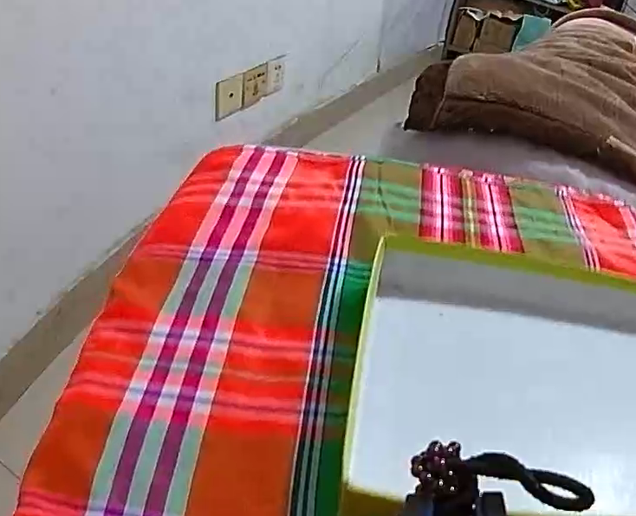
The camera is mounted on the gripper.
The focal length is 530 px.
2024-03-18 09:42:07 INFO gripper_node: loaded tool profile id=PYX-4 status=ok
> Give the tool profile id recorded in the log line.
The tool profile id is PYX-4.
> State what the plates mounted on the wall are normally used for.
Wall outlet plates are normally used to connect devices to power or signal lines.
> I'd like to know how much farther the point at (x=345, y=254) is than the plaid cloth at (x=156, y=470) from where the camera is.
The point at (x=345, y=254) is 11.1 centimetres farther back.
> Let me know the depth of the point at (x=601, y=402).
Depth: 23.2 centimetres.
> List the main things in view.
Plaid cloth, open box, dark beaded loop, brown blanket, wall sockets
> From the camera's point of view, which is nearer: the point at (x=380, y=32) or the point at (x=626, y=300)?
The point at (x=626, y=300), by the look of it.
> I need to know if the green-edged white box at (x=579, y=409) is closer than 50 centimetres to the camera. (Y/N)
Y
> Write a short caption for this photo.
Open box on a colourful plaid cloth
